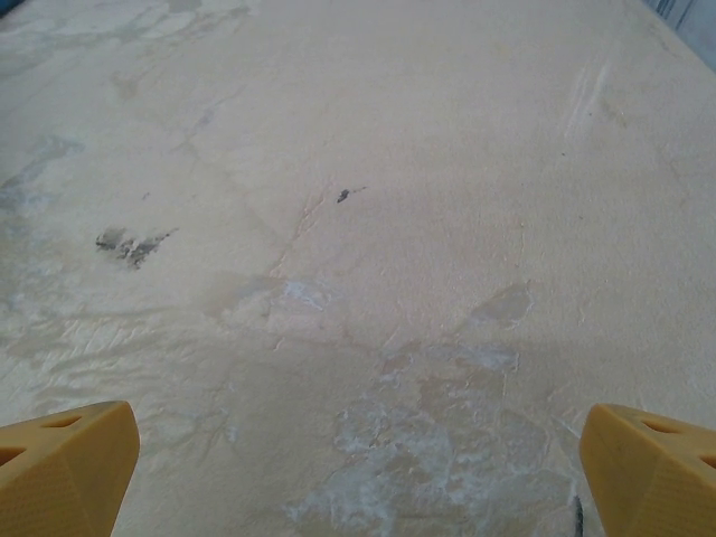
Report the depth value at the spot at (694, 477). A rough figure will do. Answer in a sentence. It's roughly 64mm from the lens.
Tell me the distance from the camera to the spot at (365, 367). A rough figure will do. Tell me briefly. Depth: 158mm.
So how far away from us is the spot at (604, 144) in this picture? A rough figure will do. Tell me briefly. Estimated at 221mm.
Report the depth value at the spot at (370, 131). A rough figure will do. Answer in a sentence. That's 236mm.
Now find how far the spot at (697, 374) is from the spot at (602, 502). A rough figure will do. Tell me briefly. Around 94mm.
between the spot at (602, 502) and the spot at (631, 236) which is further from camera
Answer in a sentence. It's the spot at (631, 236).
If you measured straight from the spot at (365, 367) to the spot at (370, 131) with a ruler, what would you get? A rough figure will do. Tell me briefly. 134mm or so.
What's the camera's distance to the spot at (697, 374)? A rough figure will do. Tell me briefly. Depth: 151mm.
